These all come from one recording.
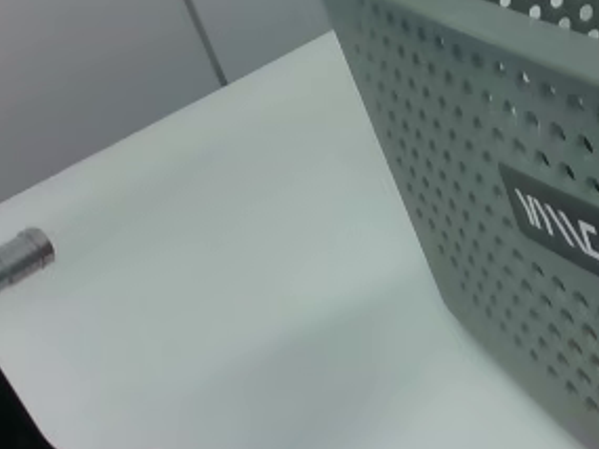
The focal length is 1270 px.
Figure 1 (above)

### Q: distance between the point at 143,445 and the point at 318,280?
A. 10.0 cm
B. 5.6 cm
A

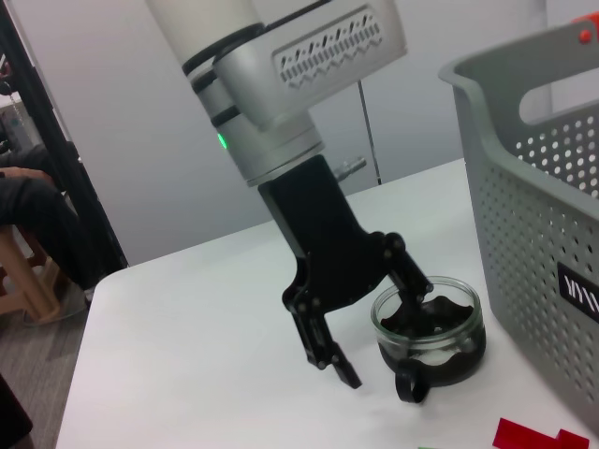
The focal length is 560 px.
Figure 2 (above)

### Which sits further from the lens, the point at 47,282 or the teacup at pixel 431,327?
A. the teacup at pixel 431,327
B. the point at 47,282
B

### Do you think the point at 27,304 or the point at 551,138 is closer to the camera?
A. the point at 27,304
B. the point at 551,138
B

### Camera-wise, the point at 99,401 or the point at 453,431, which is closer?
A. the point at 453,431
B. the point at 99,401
A

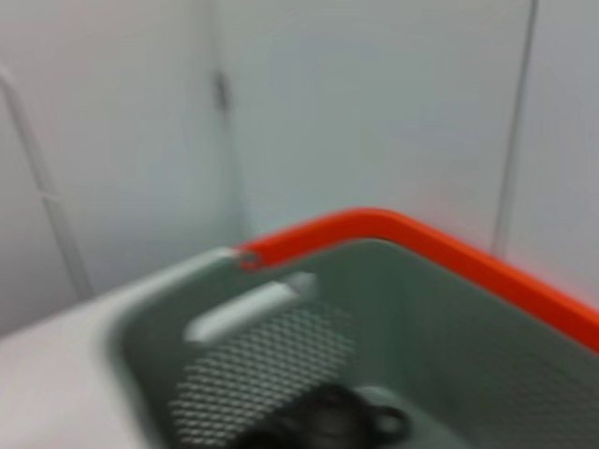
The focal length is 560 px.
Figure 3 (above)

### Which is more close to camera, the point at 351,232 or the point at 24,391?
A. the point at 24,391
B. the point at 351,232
B

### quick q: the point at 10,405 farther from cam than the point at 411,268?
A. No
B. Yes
B

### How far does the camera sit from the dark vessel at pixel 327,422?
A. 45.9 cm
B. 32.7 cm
A

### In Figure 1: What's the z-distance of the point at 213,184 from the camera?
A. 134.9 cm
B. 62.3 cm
B

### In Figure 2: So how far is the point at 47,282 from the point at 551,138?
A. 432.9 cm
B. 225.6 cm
B

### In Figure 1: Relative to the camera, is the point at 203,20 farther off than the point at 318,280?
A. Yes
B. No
A

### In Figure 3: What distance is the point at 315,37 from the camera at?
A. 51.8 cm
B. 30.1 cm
A

